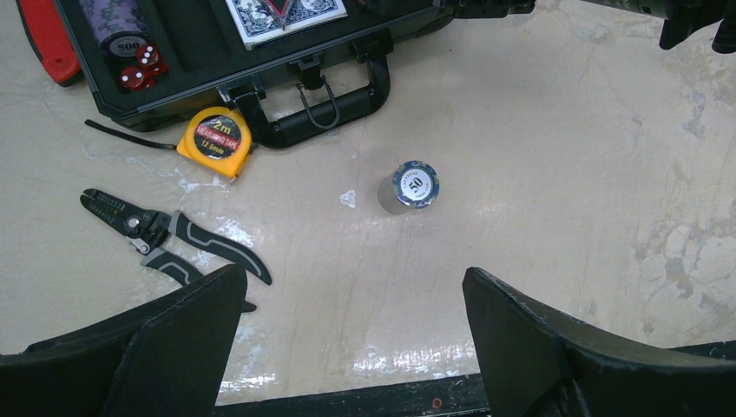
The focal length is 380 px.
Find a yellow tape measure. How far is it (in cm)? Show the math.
Pixel: (215, 142)
Endpoints: (189, 123), (249, 153)
Apparent span = √((249 − 189)² + (153 − 123)²) = 67 px
Actual span ≈ 5.7 cm
Distance from the camera = focal length × actual span ÷ apparent span = 380 × 5.7 ÷ 67 = 32.3 cm
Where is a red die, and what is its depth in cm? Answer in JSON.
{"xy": [149, 58], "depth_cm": 29.9}
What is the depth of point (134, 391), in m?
0.077
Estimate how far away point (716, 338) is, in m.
0.419
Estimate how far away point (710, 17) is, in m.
0.163
